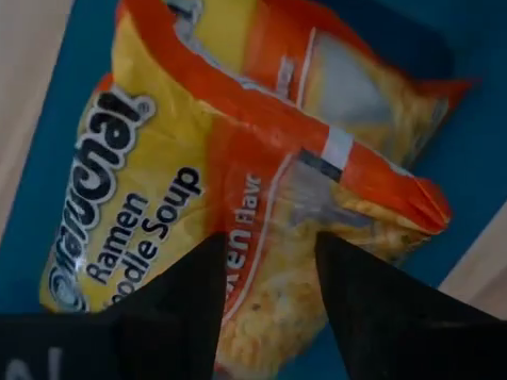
how far is the hand from the red-and-yellow noodle packet near (205, 161) at the finger tips
Tell me briefly. Answer: 38 mm away.
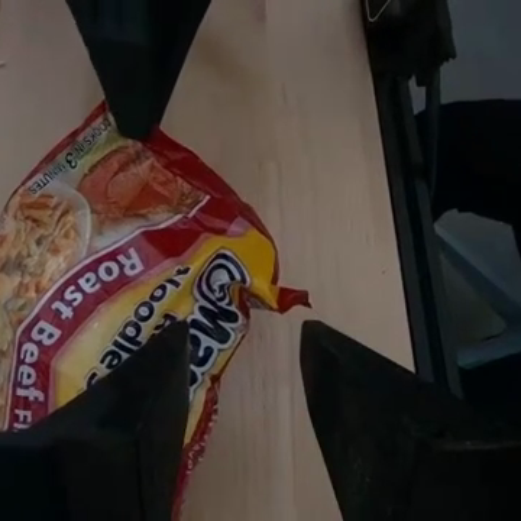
how far is the hand from the red-and-yellow noodle packet at the finger tips
Tell me briefly. Answer: 59 mm away.
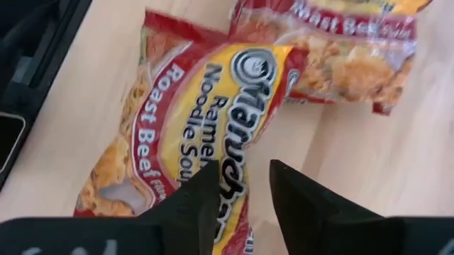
how far is the hand from the red-and-yellow Maruchan packet near (210, 89) at the finger tips
Tell me briefly. Answer: 41 mm away.
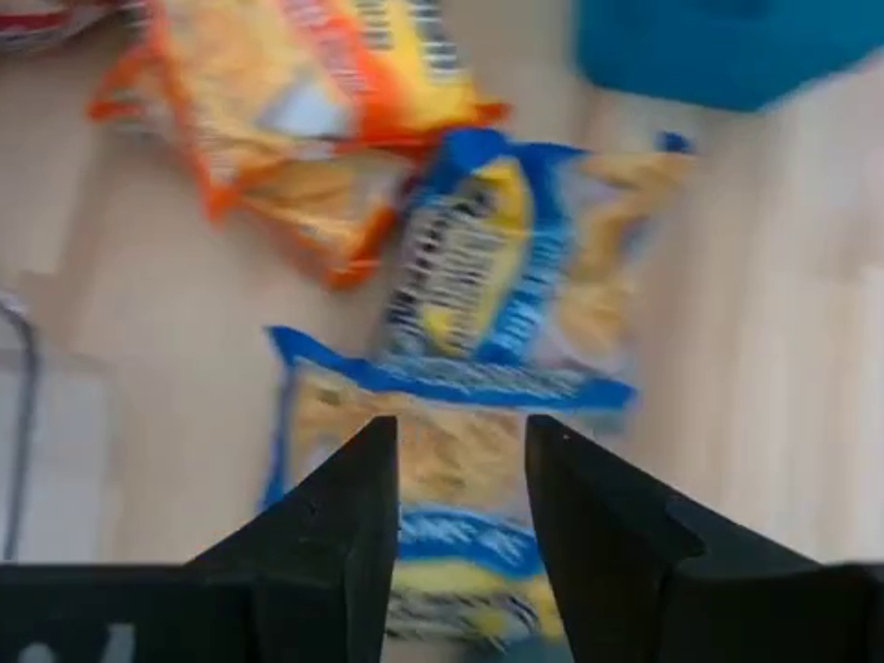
how far is the hand from the blue-and-yellow noodle packet near (529, 212) at the finger tips
Tell me briefly. Answer: 143 mm away.
